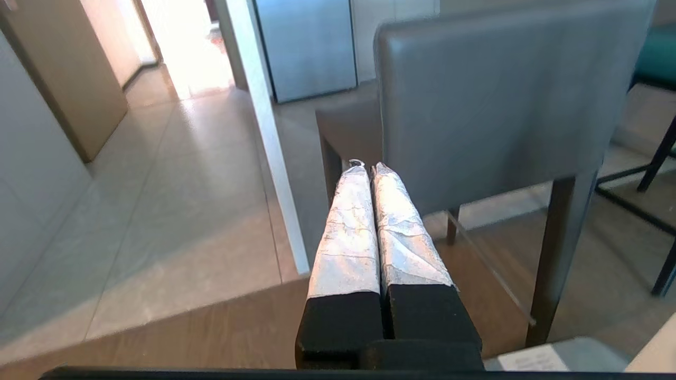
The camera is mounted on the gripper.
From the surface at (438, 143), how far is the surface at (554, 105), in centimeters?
Around 17.6 centimeters.
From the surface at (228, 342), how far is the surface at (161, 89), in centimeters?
Around 309.3 centimeters.
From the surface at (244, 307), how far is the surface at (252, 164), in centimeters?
Around 94.6 centimeters.
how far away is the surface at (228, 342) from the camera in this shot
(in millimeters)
Looks like 974 millimeters.
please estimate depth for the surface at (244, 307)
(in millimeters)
Estimated at 1070 millimeters.
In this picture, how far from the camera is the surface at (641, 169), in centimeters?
It's about 123.8 centimeters away.
